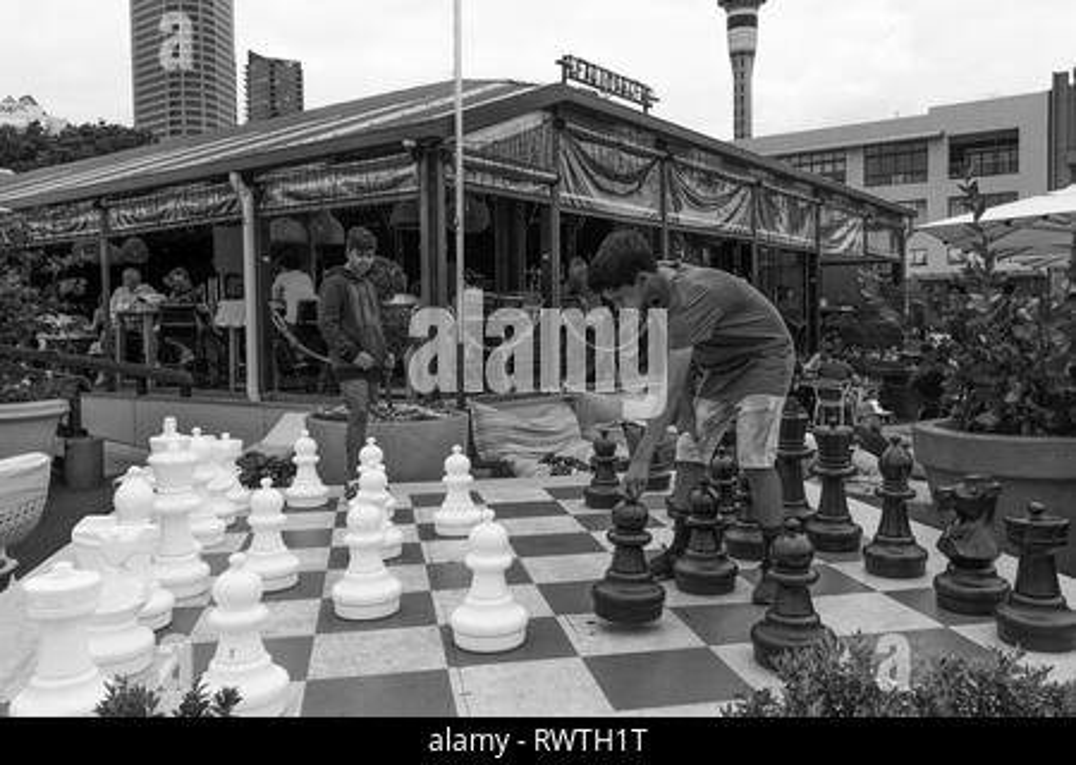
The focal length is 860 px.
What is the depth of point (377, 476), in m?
3.78
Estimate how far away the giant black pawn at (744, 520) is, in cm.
357.8
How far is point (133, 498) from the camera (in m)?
2.84
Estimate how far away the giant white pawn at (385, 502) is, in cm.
351.0
